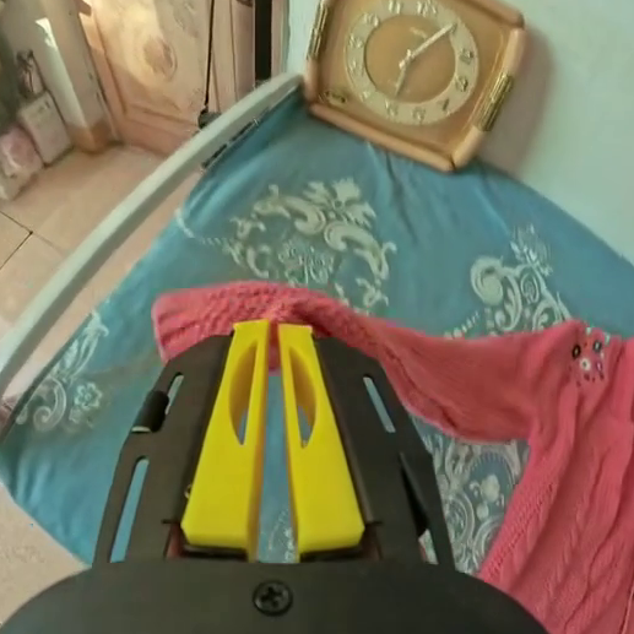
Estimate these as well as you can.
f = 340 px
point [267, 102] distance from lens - 54cm
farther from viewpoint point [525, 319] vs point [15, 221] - point [15, 221]
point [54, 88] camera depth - 95cm
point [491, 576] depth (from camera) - 32cm
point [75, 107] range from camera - 101cm
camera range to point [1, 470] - 29cm
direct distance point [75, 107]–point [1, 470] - 138cm
